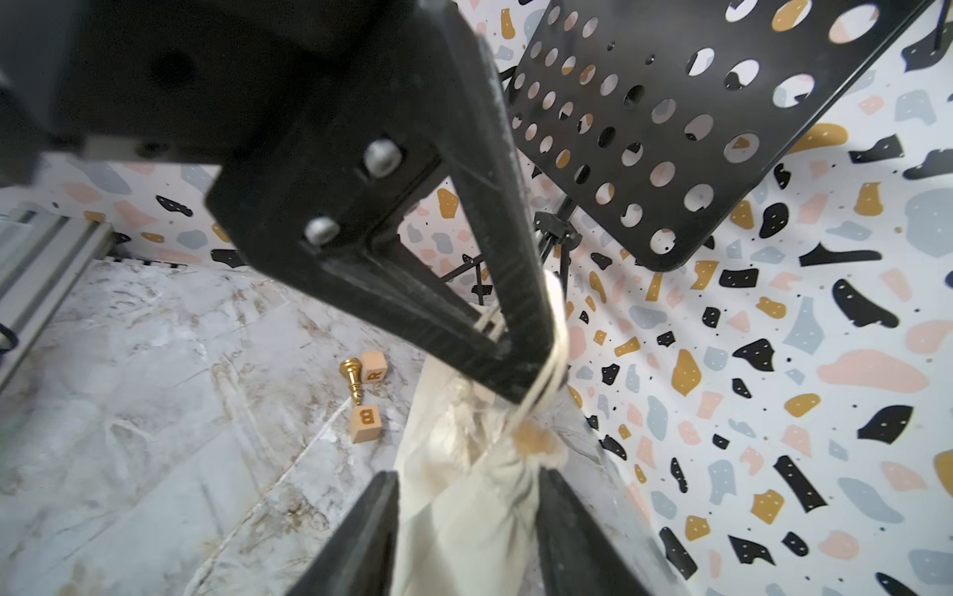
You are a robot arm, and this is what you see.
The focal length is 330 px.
- gripper tip distance to the small wooden cube at (x=365, y=416) (millimeters): 342
